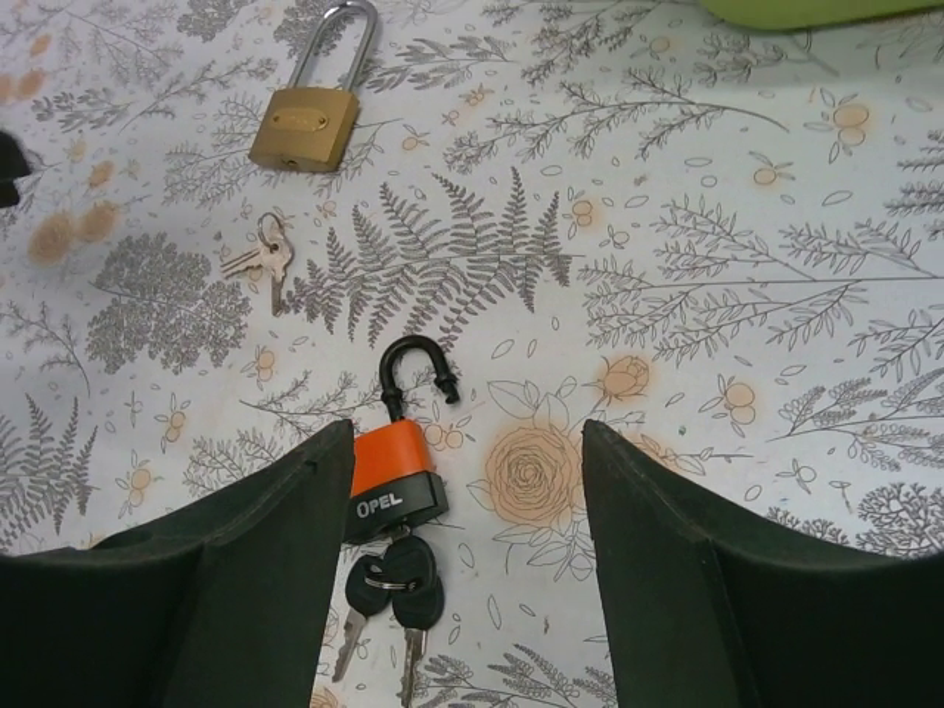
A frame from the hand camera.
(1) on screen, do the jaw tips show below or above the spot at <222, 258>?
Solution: The jaw tips appear below the spot at <222, 258> in the photo.
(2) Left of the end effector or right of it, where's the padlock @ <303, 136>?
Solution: I'd say left.
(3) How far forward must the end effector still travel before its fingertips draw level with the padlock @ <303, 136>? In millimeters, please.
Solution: That'd be 219 millimeters.
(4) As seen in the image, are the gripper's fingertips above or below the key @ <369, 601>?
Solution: In the image, the gripper's fingertips are above the key @ <369, 601>.
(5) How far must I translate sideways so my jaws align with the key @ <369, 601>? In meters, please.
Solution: My estimate is 0.042 meters to the left.
